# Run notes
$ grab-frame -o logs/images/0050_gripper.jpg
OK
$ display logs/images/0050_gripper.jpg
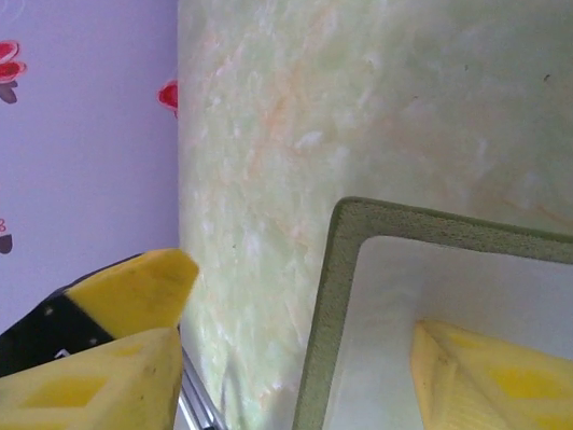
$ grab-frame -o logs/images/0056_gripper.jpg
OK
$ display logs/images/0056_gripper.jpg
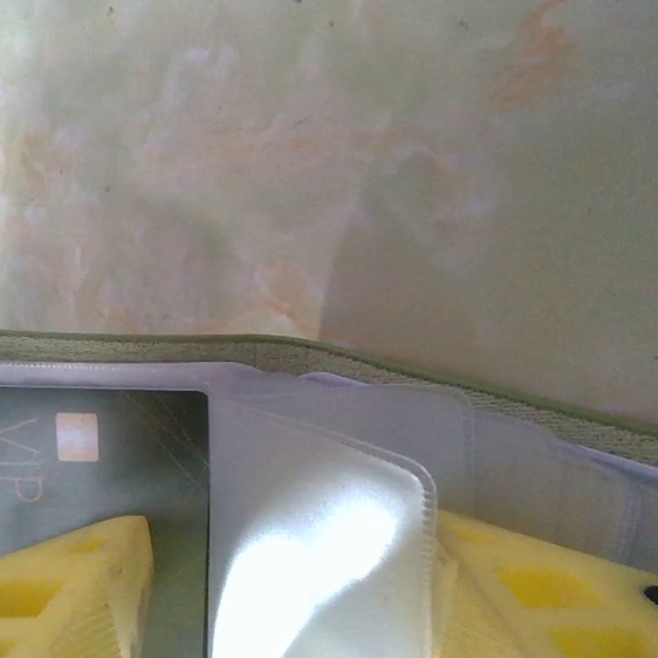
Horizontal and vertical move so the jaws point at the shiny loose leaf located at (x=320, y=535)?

0.7 cm to the right; 0.3 cm up

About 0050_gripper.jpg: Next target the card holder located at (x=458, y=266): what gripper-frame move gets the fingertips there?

3.6 cm to the right; 1.5 cm up; 0.8 cm forward

